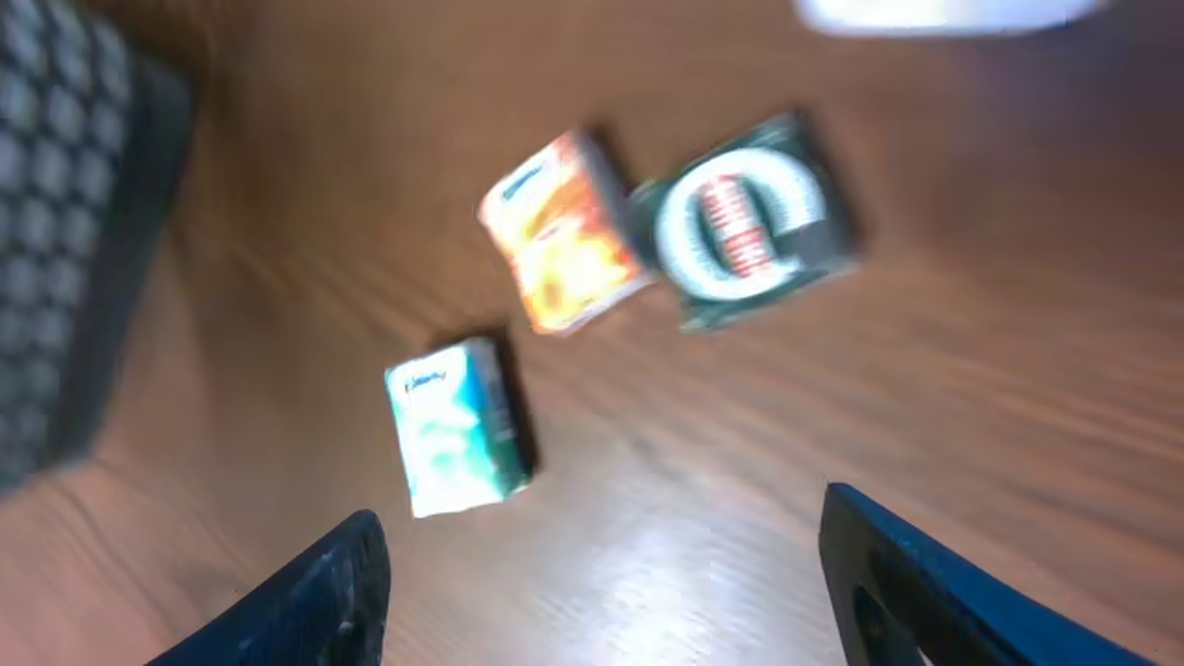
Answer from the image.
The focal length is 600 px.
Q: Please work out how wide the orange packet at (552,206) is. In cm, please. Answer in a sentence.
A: The breadth of the orange packet at (552,206) is about 5.8 cm.
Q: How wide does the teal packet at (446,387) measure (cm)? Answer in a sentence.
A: Measured across, the teal packet at (446,387) comes to 5.6 cm.
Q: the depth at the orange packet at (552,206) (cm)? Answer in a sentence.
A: The image puts the orange packet at (552,206) at a depth of 25.4 cm.
